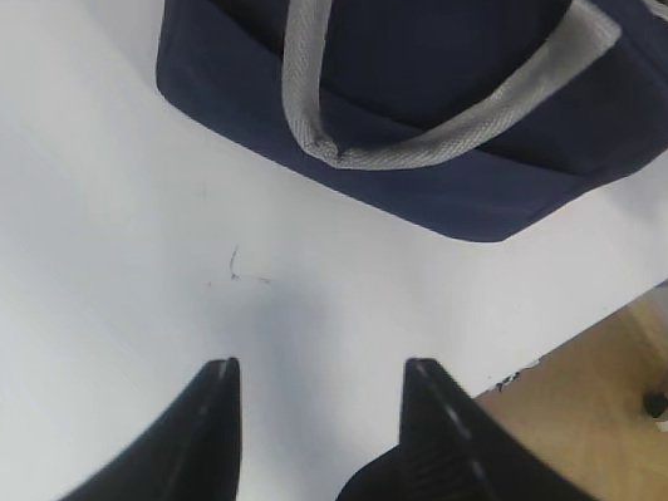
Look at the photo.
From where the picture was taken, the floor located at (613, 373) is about 55.9 inches away.
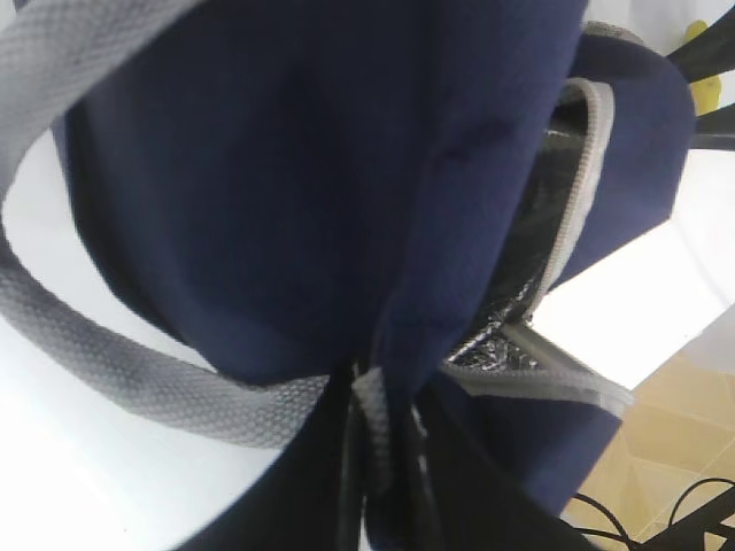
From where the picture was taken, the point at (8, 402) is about 9.1 inches away.
